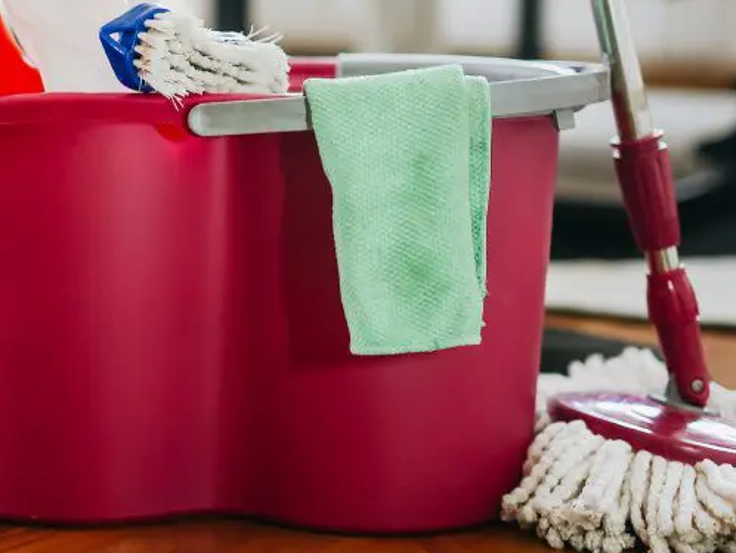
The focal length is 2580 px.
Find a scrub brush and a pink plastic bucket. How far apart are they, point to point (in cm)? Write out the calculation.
Scrub brush: at (191, 55), depth ≈ 156.5 cm
Pink plastic bucket: at (194, 311), depth ≈ 160.4 cm
Gap across the image ≈ 15.8 cm
Depth gap = 160.4 - 156.5 = 3.9 cm
Distance = √(gap across the image² + depth gap²) = √(15.8² + 3.9²) = 16.3 cm
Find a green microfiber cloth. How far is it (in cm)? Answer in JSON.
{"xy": [407, 203], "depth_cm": 155.3}
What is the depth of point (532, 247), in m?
1.632
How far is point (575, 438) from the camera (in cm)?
164.1
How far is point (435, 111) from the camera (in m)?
1.550
